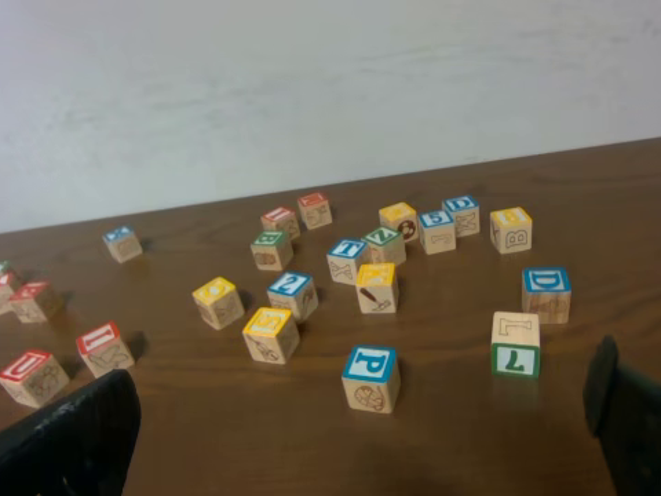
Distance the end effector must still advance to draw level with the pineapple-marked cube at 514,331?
I'd say 17.3 centimetres.

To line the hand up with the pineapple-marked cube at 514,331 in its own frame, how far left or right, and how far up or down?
The gripper should go 10.2 centimetres right and 10.1 centimetres down.

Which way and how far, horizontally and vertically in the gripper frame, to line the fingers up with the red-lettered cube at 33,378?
Aligning the claw with the red-lettered cube at 33,378 in the gripper frame takes 24.9 centimetres left and 16.1 centimetres down.

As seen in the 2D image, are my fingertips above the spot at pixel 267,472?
Yes.

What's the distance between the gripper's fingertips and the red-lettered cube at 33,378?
I'd put it at 35.3 centimetres.

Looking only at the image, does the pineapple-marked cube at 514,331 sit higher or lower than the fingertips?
In the image, the pineapple-marked cube at 514,331 appears higher than the fingertips.

